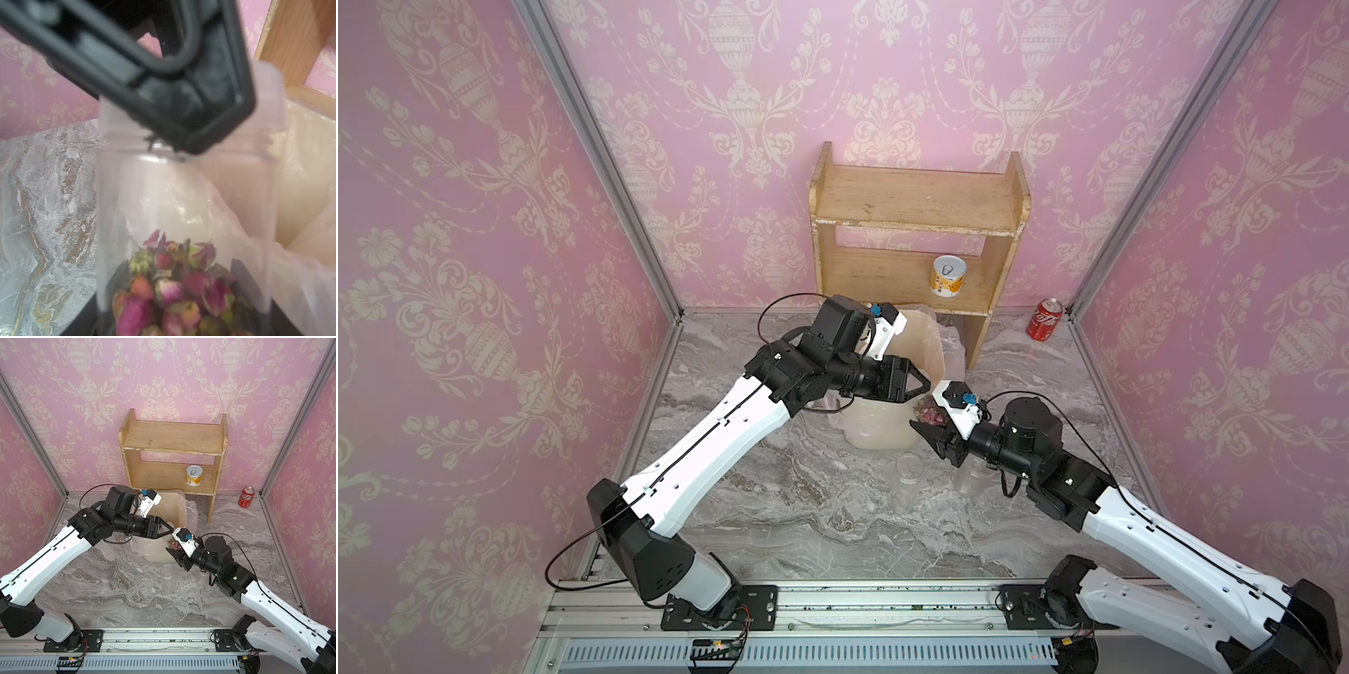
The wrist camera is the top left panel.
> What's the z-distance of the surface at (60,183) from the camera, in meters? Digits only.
0.462
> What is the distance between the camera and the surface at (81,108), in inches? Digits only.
27.3
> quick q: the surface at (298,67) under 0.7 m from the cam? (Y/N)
Y
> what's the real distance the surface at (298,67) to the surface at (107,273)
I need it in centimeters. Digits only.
51.2
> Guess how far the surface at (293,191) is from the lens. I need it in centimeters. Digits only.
25.7
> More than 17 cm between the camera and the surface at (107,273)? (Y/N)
N
